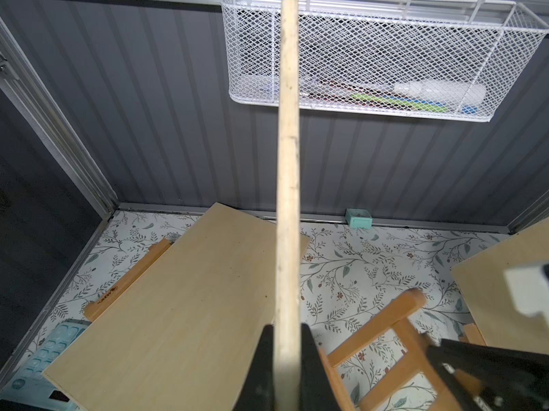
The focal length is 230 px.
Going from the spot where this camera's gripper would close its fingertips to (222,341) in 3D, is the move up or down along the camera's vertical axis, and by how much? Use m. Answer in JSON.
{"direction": "down", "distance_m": 0.180}

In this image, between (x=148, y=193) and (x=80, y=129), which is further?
(x=148, y=193)

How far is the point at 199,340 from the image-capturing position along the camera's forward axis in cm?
42.4

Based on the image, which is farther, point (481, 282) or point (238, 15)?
point (481, 282)

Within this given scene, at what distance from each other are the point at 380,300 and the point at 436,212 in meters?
0.320

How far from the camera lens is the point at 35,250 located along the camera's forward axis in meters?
0.520

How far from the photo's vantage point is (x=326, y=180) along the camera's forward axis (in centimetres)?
58.7

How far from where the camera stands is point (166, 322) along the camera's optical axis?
445 millimetres

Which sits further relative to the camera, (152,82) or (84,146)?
(84,146)

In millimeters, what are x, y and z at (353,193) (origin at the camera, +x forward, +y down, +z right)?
(608, -30, 212)

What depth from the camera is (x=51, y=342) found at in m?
0.452

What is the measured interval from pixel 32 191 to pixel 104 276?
22.0 centimetres

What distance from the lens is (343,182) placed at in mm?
587

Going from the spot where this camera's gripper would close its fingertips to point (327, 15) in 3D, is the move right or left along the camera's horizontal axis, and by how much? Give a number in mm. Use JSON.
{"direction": "right", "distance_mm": 66}

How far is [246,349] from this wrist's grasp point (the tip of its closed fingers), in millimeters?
370

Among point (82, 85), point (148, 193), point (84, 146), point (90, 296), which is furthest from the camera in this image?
point (148, 193)

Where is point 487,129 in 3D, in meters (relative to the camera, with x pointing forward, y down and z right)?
(0.461, -0.148, 0.444)

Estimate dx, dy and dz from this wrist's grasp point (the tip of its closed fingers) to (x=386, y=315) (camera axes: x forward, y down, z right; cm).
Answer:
(15.8, 6.5, 12.1)

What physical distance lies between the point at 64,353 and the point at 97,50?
49.5cm

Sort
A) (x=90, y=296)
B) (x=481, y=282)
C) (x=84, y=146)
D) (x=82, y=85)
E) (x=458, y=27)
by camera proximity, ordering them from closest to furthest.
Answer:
(x=458, y=27), (x=481, y=282), (x=82, y=85), (x=90, y=296), (x=84, y=146)

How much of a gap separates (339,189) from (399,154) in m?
0.159

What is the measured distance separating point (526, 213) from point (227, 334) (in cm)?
82.6

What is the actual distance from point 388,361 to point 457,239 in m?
0.379

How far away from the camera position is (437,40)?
1.003 feet

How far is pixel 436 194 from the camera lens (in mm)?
590

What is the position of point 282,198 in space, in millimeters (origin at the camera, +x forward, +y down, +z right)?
(77, -2, 3)

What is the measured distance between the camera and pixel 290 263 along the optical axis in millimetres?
73
